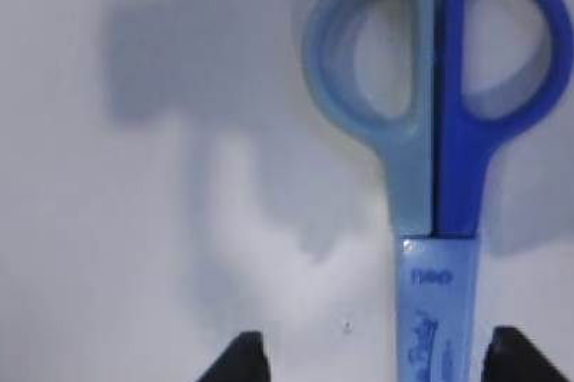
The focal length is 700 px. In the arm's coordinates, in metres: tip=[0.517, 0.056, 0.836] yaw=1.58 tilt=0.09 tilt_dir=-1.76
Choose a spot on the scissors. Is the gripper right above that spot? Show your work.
Scissors: pixel (435, 150)
Spot straight below the gripper: (385, 242)
Error right in the image ≈ 0.010 m
Error up in the image ≈ 0.024 m
Image right, in the arm's axes = (cos(yaw), sin(yaw)) = (cos(1.58), sin(1.58)) = (-0.009, 1.000)
Image up, in the arm's axes = (-sin(yaw), cos(yaw)) = (-1.000, -0.009)
Move = error right · image right + error up · image up = 0.010 · (-0.009, 1.000) + 0.024 · (-1.000, -0.009) = (-0.024, 0.010) m
Goal = tip + move = (0.517, 0.056) + (-0.024, 0.010) = (0.493, 0.066) m
Distance to move = √((-0.024)² + 0.010²) = 0.026 m
Lined up (within 0.02 m)? 0.026 ≥ 0.02, so no
